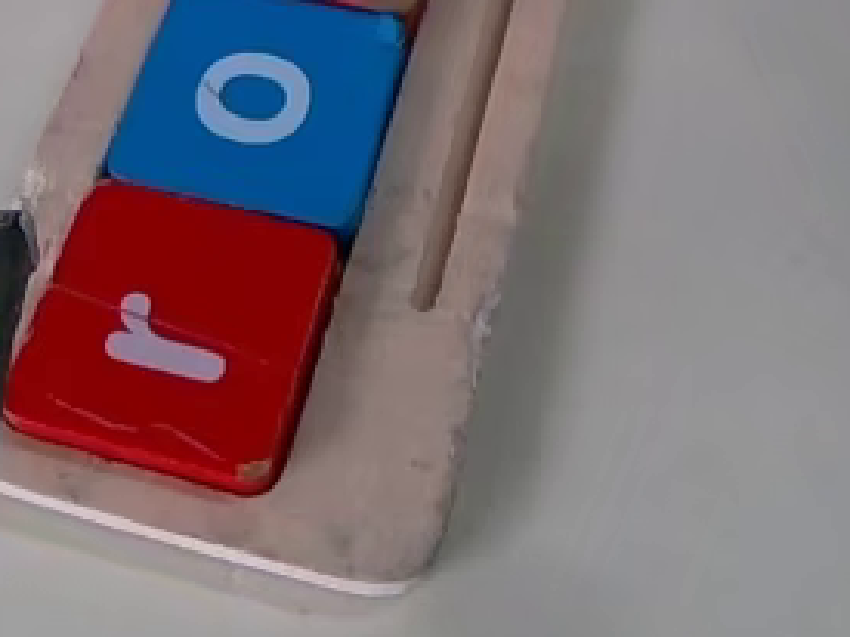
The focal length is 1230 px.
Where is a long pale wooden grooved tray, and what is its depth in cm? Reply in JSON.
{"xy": [353, 524], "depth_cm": 13.3}
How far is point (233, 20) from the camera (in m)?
0.158
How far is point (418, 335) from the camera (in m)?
0.142
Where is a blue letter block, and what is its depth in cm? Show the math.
Pixel: (258, 112)
Endpoints: (144, 71), (382, 129)
Size in pixels = sqrt((382 - 144)^2 + (129 - 71)^2) = 245 px
Physical size ≈ 3.1 cm
Depth = focal length * physical size / size in pixels = 1230 * 3.1 / 245 = 15.6 cm
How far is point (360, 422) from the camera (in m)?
0.137
